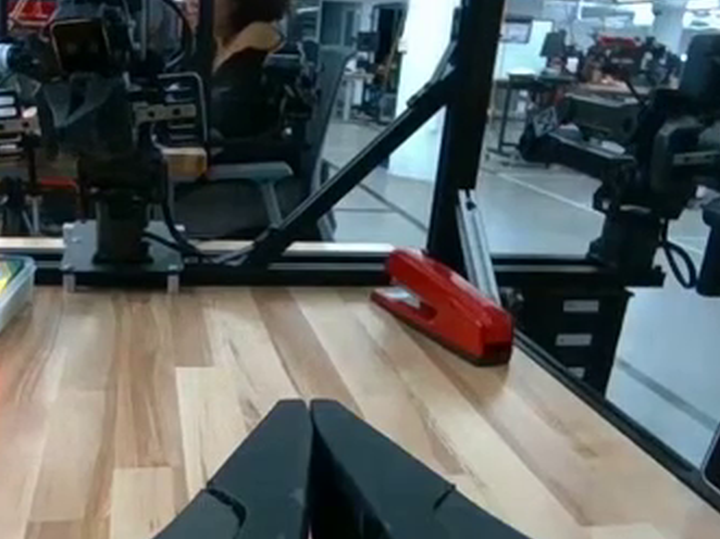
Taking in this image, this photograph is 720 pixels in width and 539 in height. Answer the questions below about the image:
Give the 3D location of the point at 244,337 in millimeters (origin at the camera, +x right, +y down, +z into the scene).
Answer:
(-107, 63, 638)

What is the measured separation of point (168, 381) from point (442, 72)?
448mm

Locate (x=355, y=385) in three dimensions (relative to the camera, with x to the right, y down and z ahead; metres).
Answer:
(-0.005, 0.094, 0.570)

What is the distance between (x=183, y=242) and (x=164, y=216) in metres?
0.037

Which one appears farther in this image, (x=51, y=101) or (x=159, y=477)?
(x=51, y=101)

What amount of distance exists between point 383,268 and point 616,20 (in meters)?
5.221

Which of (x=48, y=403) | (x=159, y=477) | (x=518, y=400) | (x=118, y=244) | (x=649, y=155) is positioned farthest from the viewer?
(x=649, y=155)

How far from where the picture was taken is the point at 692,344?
3.390 m

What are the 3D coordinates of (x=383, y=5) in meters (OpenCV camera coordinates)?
(0.151, -1.937, 5.373)

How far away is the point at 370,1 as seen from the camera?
541.7 centimetres

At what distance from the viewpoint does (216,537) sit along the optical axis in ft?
0.199

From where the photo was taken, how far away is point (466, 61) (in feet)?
2.542

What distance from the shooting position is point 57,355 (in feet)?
1.825

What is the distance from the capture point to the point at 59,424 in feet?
1.498

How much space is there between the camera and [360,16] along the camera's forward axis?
543.5 cm

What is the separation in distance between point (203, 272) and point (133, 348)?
0.193 metres

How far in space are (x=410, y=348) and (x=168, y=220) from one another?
313 millimetres

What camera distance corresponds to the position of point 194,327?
0.653m

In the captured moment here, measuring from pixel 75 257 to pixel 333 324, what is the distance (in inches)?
11.52

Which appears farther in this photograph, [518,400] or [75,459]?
[518,400]

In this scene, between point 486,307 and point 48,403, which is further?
point 486,307

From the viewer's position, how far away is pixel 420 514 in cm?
7.0

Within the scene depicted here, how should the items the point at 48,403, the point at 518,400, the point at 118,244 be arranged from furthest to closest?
the point at 118,244 > the point at 518,400 > the point at 48,403
